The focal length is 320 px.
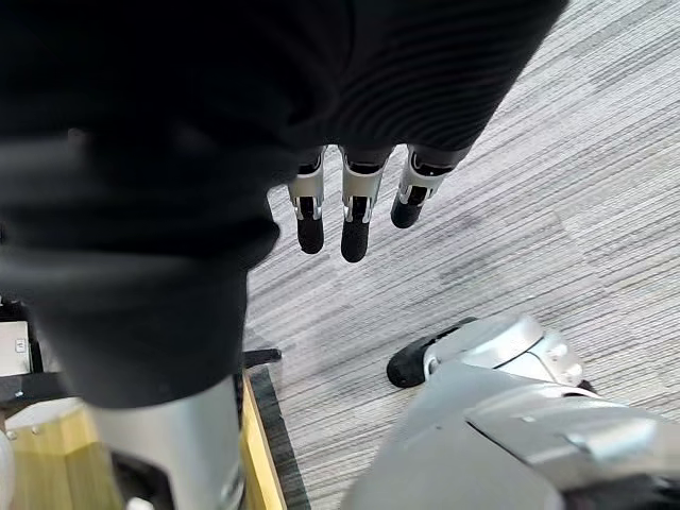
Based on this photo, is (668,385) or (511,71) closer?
(511,71)

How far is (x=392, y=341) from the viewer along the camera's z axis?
569mm

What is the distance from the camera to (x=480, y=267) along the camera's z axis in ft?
1.735

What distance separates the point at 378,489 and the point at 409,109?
0.115m

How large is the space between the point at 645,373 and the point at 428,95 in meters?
0.579

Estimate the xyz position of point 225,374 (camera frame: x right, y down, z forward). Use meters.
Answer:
(-0.020, 0.020, 0.060)

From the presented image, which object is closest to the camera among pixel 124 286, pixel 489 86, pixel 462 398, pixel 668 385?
pixel 124 286

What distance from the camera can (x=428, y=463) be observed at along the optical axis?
0.354 feet

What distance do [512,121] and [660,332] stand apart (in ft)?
1.247

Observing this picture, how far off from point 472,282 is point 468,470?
47.8 centimetres

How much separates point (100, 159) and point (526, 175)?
1.995 ft

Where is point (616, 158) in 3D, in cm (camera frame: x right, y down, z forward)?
(42.8, -16.4, 47.5)

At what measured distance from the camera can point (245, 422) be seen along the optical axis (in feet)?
1.817

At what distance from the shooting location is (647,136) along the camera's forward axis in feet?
1.520

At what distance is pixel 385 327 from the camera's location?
0.578m

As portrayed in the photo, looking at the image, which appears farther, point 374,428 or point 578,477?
point 374,428

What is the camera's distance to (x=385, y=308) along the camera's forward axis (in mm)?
583

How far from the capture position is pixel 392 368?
54.9 cm

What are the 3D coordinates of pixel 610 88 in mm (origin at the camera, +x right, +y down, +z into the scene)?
(434, -279, 490)

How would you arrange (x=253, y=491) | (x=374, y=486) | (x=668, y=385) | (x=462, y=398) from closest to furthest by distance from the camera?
1. (x=374, y=486)
2. (x=462, y=398)
3. (x=668, y=385)
4. (x=253, y=491)

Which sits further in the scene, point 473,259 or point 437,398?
point 473,259

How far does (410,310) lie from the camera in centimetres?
56.4

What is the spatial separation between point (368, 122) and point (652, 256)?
0.583 meters
